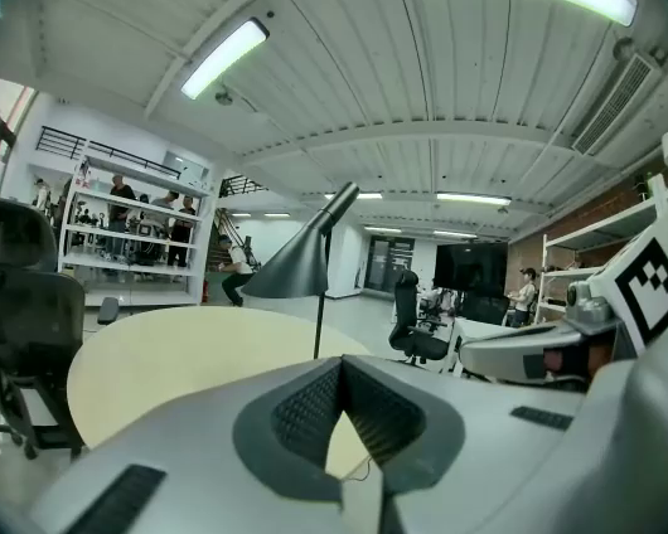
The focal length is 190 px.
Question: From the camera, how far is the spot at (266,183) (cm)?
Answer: It's 420.7cm away.

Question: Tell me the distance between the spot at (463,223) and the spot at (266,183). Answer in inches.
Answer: That's roughly 209.7in.

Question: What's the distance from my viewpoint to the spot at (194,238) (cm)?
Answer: Somewhere near 294.6cm.

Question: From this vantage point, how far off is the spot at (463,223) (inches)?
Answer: I'd estimate 184.1in.

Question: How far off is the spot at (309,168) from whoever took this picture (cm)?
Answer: About 364.9cm from the camera.

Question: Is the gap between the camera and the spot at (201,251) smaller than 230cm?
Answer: No

